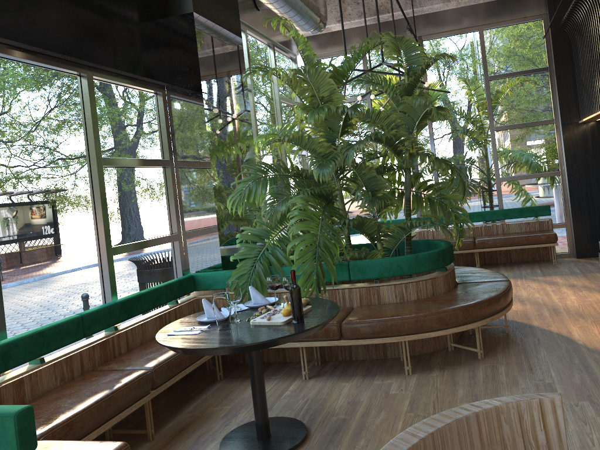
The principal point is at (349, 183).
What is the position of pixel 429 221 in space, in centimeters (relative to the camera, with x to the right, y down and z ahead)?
(71, 34, 462)

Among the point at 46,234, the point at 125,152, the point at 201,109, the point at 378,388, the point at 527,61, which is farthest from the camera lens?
the point at 527,61

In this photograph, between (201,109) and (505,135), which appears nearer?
(201,109)

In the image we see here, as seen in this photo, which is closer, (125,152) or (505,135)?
(125,152)

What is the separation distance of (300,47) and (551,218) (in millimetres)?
4888

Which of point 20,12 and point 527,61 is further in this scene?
point 527,61

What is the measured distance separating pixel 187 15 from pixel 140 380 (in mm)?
3261

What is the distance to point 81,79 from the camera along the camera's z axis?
3.97 m

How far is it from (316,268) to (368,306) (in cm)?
56

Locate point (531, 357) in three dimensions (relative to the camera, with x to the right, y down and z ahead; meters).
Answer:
(1.41, 1.36, 4.05)

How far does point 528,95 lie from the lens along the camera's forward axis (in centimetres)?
818

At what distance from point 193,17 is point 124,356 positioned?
3.02 m

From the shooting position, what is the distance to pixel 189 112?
4.91 metres

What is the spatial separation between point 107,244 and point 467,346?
2964 mm

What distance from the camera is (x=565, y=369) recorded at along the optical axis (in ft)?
12.3

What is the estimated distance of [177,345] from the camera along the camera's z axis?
109 inches

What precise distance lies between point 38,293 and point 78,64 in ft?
5.52

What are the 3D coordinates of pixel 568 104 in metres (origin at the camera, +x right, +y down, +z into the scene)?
(3.29, -1.20, 7.83)

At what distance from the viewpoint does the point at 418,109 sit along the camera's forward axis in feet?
15.7

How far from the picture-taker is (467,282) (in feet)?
15.9

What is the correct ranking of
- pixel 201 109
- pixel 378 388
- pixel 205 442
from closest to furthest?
1. pixel 205 442
2. pixel 378 388
3. pixel 201 109

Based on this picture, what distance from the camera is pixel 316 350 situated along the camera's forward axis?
4536 mm

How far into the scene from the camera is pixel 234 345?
264cm
